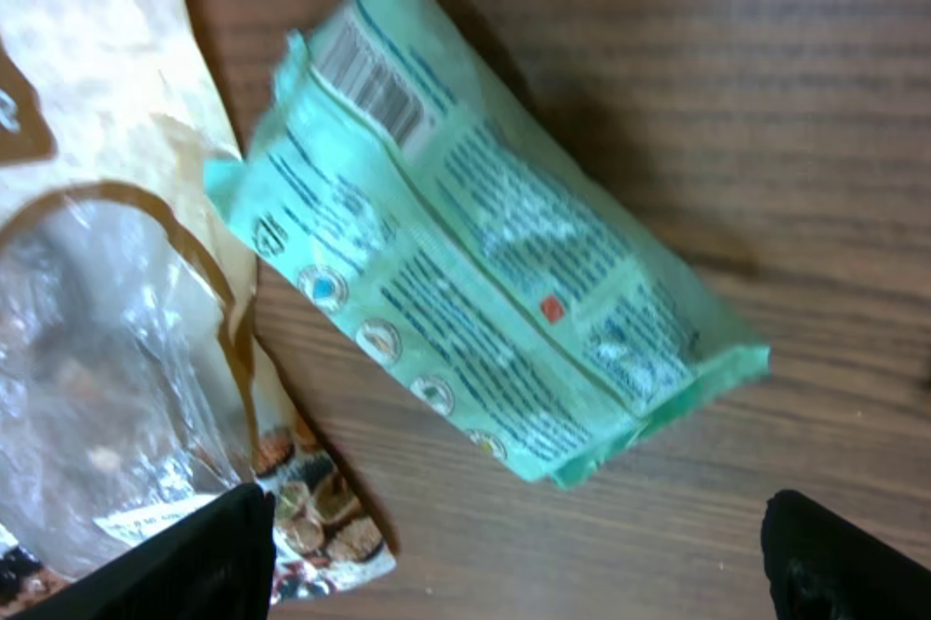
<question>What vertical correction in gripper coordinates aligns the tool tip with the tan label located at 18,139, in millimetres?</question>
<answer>52 millimetres up</answer>
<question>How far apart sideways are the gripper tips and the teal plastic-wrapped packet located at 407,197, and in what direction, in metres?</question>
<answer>0.027 metres to the left</answer>
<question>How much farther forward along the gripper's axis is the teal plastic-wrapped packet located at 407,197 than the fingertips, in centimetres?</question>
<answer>5.0 centimetres</answer>
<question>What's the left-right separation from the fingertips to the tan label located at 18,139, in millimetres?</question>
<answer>130 millimetres to the left</answer>
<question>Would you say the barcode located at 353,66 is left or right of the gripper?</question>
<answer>left</answer>
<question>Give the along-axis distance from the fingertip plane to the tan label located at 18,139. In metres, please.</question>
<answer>0.073 metres</answer>
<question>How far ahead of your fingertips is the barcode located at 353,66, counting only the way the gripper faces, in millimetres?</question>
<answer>51 millimetres</answer>
